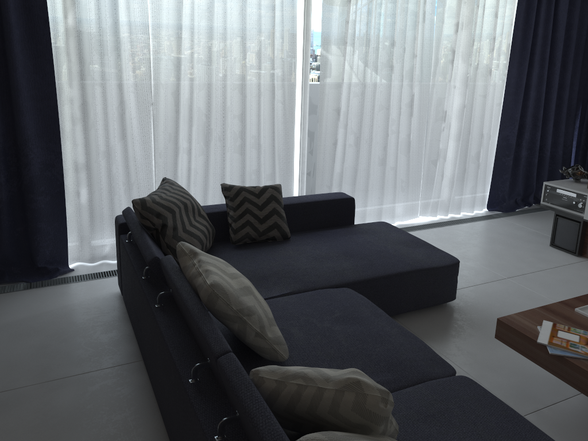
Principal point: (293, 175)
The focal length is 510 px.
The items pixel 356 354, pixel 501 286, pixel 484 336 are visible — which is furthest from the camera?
pixel 501 286

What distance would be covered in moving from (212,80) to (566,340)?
2676 millimetres

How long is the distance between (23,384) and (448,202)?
3787 millimetres

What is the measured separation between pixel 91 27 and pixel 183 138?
95 cm

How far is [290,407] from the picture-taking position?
1371 mm

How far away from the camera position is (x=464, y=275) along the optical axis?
3.58m

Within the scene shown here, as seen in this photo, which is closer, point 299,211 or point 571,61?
point 299,211

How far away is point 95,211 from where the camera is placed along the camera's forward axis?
11.5 ft

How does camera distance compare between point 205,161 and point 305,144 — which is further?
point 305,144

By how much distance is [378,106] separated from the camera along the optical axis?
4335 mm

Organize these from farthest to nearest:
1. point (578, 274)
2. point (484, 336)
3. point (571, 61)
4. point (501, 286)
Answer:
point (571, 61) > point (578, 274) > point (501, 286) > point (484, 336)

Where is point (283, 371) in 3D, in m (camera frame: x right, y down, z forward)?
(-0.03, 0.54, 1.40)

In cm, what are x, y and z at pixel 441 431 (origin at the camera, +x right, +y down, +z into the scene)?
(47, 82, 163)

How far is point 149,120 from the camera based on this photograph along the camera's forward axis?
3.54m

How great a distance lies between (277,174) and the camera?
4.05 meters

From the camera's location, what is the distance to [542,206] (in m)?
4.23

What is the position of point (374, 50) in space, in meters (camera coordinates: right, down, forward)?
(0.66, -1.03, 4.16)

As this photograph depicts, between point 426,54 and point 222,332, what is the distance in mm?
3176

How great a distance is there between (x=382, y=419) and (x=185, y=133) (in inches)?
108

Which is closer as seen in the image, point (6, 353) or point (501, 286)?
point (6, 353)

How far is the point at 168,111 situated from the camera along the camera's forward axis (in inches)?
142

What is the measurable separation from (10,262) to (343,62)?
2756 mm

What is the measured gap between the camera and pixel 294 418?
4.67 feet
